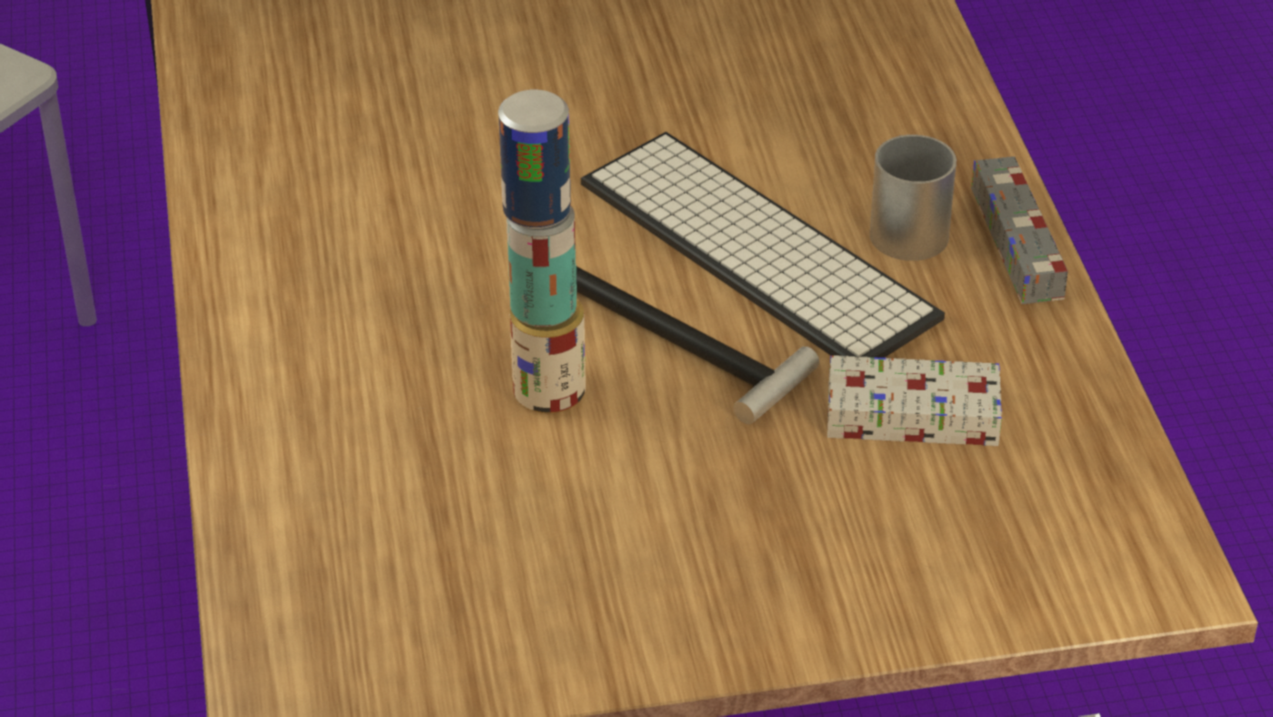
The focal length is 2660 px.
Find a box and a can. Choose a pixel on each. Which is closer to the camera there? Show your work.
Box: pixel (1019, 230), depth ≈ 285.3 cm
Can: pixel (543, 272), depth ≈ 257.6 cm
Depths: 257.6 < 285.3
Closer to the camera: can
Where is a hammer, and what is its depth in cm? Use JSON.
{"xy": [706, 348], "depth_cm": 273.7}
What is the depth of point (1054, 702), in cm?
351.9
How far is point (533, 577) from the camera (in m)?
2.521
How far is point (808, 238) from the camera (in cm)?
288.1
